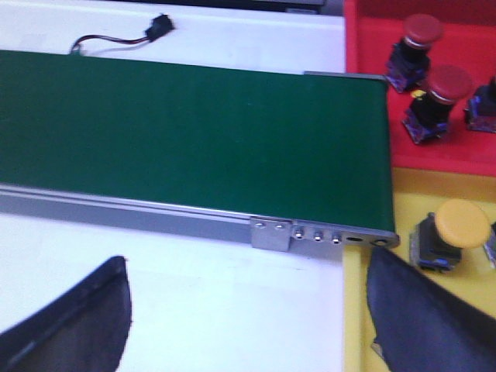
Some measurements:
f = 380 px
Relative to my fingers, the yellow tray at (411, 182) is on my right.
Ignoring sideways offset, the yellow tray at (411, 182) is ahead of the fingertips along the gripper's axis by 245 mm.
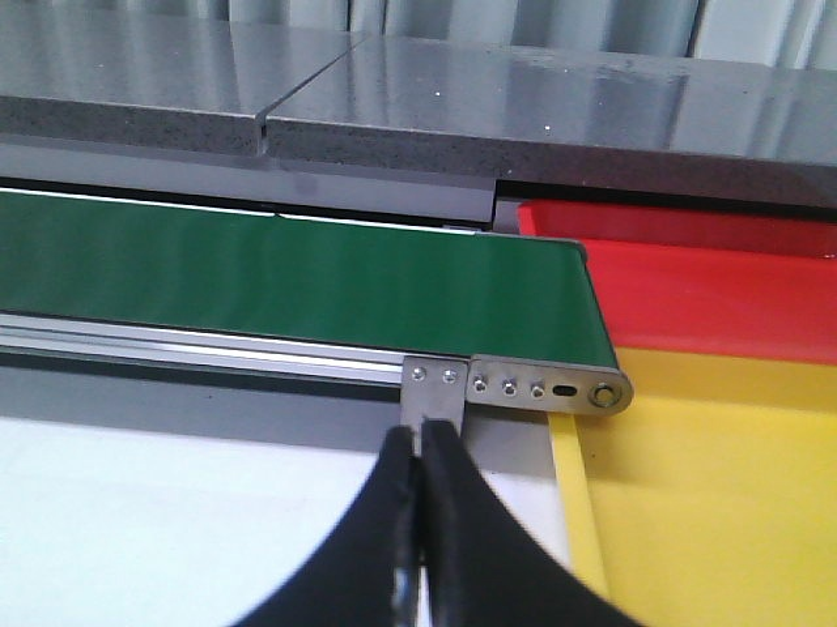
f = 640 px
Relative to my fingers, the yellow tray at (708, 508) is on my right.
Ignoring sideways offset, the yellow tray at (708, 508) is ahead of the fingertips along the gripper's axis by 175 mm.
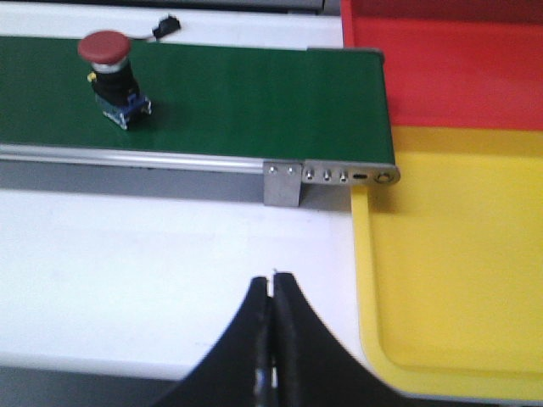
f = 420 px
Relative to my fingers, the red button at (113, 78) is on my left.
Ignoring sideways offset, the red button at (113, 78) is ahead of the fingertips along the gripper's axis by 245 mm.
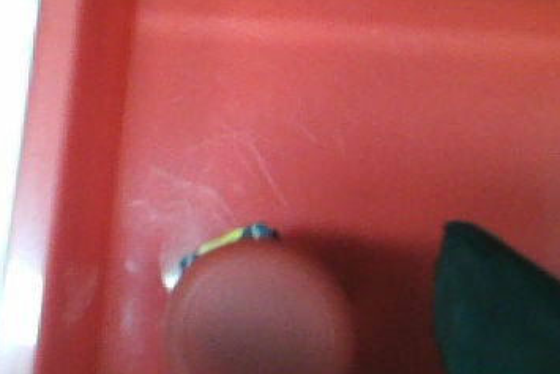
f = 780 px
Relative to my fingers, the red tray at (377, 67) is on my right.
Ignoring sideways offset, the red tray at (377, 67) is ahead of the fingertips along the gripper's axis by 126 mm.
